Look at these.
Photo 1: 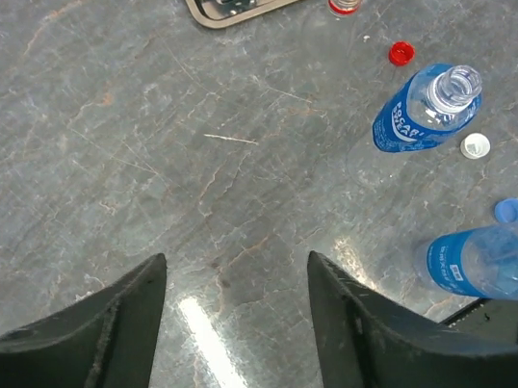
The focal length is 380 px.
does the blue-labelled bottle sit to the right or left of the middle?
right
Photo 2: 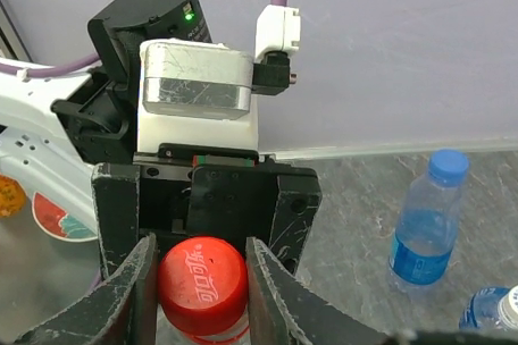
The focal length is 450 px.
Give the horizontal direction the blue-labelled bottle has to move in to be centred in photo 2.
left
